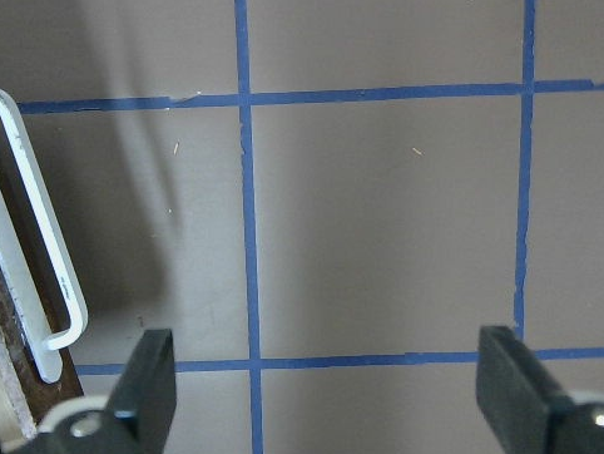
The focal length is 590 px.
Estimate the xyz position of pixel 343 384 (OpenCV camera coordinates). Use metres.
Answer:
(0.038, 0.143, 0.539)

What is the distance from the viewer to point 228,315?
52.3 cm

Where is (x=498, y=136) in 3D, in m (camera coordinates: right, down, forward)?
(0.165, -0.077, 0.497)

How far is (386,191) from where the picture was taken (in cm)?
50.5

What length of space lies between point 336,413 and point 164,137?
29.2cm

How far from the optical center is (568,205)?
511 millimetres

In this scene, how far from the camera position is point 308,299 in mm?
522

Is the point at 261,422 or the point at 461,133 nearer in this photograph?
the point at 461,133

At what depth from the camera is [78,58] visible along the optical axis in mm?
476

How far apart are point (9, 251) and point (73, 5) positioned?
22.9cm

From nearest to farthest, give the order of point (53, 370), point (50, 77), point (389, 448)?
point (53, 370)
point (50, 77)
point (389, 448)

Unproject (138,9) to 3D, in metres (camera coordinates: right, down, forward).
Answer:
(-0.134, -0.178, 0.470)

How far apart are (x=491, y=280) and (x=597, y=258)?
0.306 ft

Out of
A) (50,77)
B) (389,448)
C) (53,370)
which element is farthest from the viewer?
(389,448)

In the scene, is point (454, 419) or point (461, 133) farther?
point (454, 419)

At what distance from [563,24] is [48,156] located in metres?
0.443

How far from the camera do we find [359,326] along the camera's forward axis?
52.8 centimetres

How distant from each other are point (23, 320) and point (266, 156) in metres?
0.233

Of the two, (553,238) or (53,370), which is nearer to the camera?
(53,370)

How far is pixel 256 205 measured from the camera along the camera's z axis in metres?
0.504

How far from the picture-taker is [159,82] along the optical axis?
0.482 metres

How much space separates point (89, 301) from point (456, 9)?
400 millimetres

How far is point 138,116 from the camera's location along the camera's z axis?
487mm
